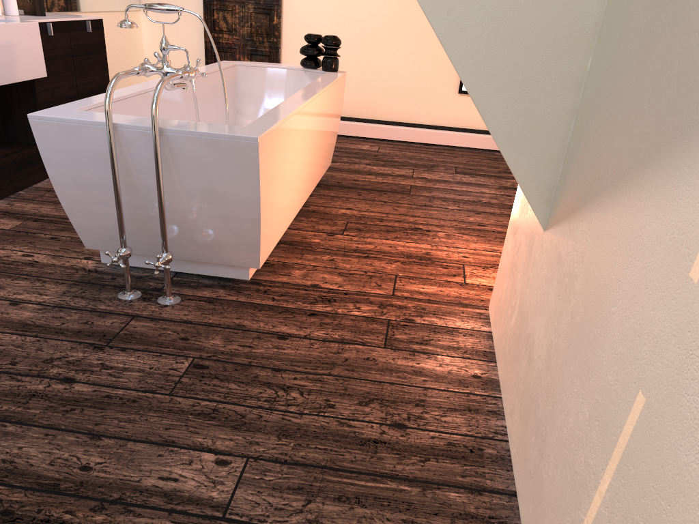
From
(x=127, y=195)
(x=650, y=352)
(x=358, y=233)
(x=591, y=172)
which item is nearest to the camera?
(x=650, y=352)

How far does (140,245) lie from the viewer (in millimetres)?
2403

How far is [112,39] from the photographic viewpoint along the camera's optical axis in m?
4.77

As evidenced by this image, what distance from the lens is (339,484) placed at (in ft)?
5.01

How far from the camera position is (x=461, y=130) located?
5.12 m

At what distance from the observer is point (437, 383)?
76.5 inches

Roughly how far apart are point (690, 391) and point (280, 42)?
497cm

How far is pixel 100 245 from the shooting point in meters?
2.44

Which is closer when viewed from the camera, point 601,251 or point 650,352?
point 650,352

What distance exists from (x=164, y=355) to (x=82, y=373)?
0.25 metres

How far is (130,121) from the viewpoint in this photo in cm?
205

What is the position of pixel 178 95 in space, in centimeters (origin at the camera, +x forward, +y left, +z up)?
(303, 86, 95)

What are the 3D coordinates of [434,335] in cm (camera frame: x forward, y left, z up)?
(222, -31, -18)

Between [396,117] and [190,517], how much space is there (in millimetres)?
4426

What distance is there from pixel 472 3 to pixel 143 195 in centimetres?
134

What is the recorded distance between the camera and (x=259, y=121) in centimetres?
221

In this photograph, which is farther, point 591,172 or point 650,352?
point 591,172

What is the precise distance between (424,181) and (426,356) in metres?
2.23

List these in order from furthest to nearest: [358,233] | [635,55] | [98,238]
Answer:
[358,233]
[98,238]
[635,55]

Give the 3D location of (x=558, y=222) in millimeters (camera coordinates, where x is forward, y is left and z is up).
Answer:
(1510, -521, 160)

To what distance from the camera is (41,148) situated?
2123 millimetres

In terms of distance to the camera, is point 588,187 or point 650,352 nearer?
point 650,352

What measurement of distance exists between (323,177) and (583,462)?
317 cm
